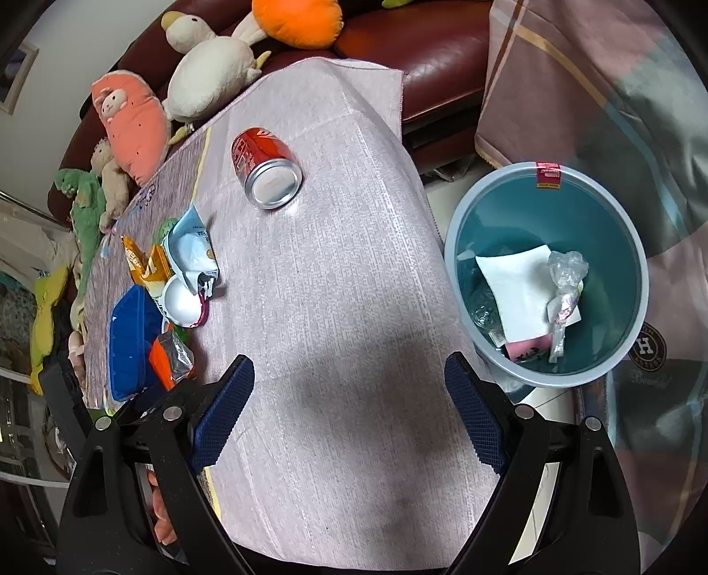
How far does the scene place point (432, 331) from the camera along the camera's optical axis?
0.174 metres

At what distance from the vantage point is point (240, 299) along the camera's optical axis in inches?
9.87

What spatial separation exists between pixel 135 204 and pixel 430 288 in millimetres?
694

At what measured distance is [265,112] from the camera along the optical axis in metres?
0.342

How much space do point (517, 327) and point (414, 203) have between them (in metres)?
0.215

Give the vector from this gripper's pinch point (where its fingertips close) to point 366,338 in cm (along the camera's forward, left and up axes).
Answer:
(6.0, -1.0, -0.1)

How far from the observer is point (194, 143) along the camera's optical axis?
1.401 feet

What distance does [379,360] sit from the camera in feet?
0.594

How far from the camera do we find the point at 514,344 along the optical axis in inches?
13.60

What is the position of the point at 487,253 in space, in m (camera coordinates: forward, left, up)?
(0.347, -0.194, 0.045)

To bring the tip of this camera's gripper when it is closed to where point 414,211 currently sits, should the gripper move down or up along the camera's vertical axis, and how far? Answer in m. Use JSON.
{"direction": "up", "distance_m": 0.098}

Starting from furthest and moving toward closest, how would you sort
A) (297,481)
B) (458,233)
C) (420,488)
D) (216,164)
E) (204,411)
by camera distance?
(216,164)
(458,233)
(297,481)
(420,488)
(204,411)

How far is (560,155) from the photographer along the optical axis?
240 millimetres

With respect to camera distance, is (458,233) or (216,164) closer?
(458,233)

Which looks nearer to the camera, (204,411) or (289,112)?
(204,411)

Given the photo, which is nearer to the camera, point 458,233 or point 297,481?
point 297,481

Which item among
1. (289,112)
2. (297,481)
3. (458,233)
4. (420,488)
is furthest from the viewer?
(289,112)

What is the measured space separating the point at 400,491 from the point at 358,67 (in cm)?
59.3

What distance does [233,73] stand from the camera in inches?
17.98

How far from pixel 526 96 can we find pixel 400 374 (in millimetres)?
344

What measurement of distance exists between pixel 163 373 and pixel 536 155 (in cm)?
51.5

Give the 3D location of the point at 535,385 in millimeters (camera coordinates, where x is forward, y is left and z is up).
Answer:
(181, -157, -85)

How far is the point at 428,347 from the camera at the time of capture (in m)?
0.172

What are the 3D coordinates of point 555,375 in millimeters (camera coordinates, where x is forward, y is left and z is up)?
(173, -174, -77)

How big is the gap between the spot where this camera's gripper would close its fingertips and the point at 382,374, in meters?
0.058

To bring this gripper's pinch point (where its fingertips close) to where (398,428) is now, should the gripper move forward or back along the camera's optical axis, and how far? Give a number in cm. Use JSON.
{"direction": "forward", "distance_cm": 3.4}

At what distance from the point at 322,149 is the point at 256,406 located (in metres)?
0.258
